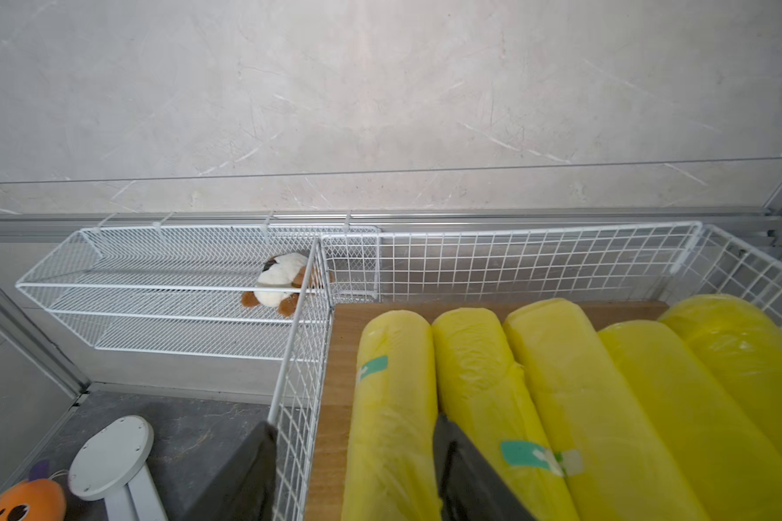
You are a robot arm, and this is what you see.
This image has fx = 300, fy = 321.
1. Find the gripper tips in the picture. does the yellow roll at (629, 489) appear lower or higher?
lower
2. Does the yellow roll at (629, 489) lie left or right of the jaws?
right
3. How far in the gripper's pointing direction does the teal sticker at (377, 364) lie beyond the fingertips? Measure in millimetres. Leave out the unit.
68
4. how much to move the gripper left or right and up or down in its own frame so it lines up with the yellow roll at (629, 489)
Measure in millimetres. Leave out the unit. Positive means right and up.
(110, -43)
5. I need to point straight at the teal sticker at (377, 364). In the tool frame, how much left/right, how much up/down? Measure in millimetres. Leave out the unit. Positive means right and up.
(9, -38)
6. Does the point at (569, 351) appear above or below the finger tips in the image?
above
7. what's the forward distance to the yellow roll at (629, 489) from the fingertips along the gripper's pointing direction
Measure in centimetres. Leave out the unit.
0.8
